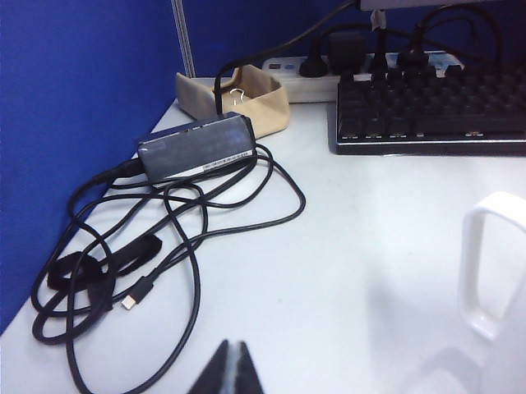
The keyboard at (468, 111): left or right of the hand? Right
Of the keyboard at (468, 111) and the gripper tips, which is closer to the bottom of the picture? The gripper tips
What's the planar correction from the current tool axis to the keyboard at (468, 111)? Right 208 millimetres; down 28 millimetres
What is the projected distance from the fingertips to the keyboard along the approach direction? 313 millimetres
